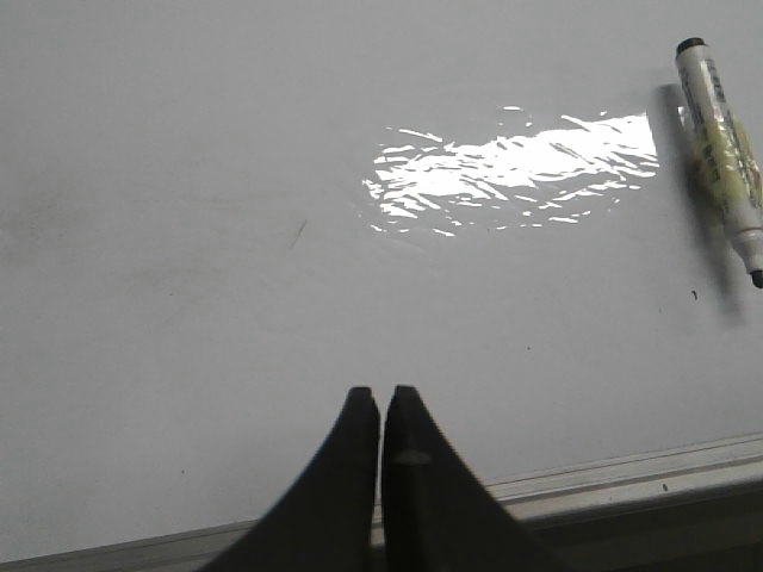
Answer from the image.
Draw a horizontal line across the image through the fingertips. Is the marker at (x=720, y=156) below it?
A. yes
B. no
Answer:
B
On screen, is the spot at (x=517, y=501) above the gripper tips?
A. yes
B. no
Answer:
B
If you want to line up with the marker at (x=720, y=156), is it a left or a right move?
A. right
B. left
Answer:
A
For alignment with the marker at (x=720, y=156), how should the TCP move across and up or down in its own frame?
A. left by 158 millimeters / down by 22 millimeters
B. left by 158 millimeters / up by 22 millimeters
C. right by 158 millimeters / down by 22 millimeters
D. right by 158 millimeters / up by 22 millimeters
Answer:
D
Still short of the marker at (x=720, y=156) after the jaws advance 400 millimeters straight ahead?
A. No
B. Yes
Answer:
A
